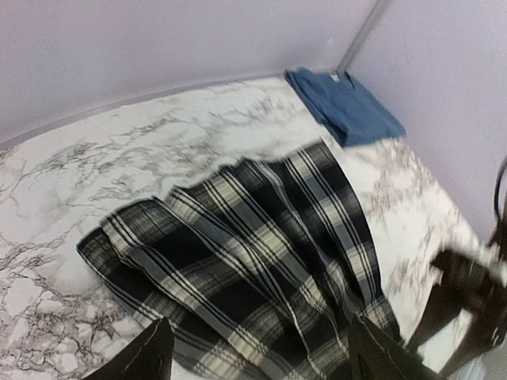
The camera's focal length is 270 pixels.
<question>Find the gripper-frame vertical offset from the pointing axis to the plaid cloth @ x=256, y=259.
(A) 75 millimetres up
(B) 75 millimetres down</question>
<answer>(B) 75 millimetres down</answer>
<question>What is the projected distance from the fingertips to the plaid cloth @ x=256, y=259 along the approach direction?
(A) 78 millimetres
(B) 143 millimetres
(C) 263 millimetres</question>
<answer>(B) 143 millimetres</answer>
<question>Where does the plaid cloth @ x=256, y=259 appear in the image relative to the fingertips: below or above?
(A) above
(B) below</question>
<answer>(A) above</answer>
